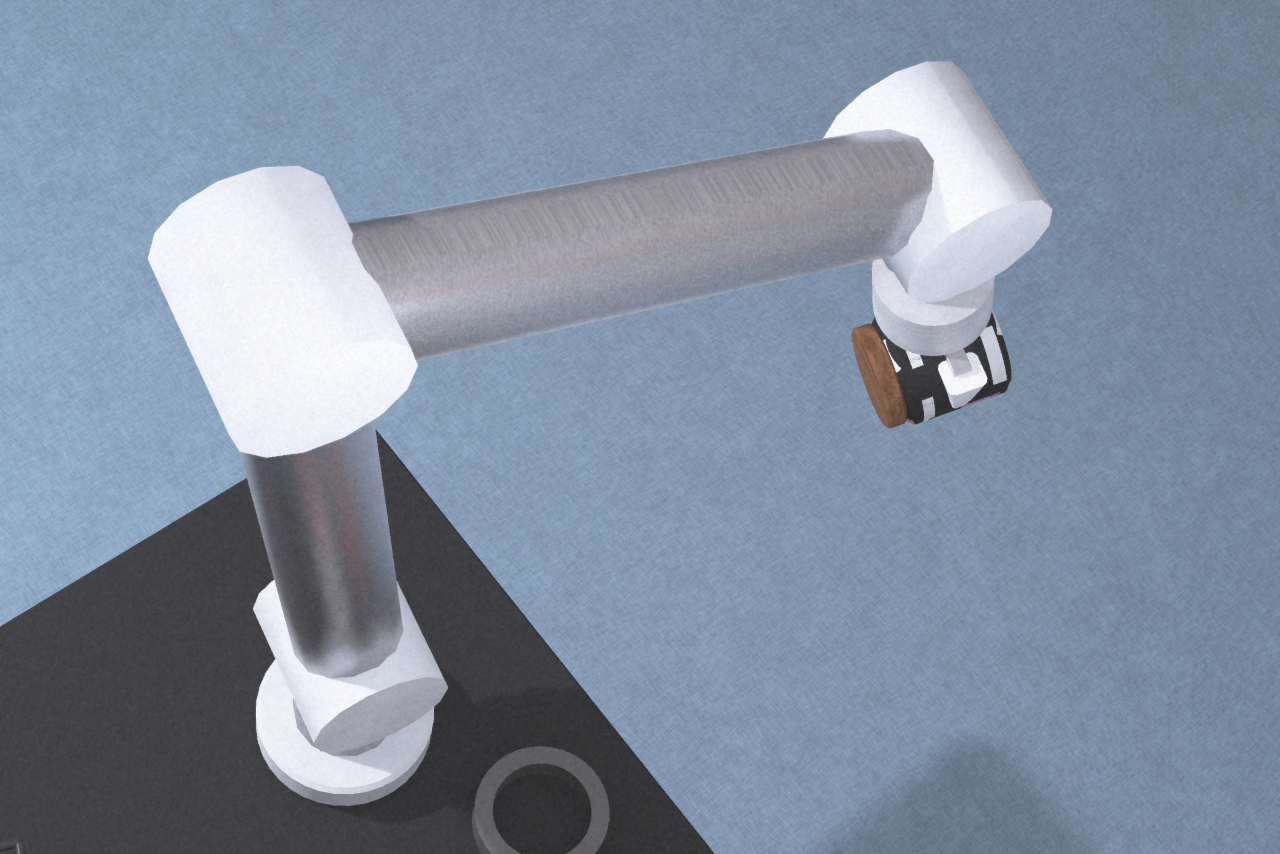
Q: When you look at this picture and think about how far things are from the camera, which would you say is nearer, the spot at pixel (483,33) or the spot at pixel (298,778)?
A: The spot at pixel (298,778) is the nearer one.
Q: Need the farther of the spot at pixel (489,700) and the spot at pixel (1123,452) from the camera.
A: Probably the spot at pixel (1123,452).
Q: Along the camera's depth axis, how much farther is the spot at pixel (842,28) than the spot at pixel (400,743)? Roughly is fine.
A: I'd say 1.2 meters.
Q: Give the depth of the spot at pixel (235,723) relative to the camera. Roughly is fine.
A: 1.8 meters or so.
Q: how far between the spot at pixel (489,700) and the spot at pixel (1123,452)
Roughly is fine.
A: Around 1.2 meters.
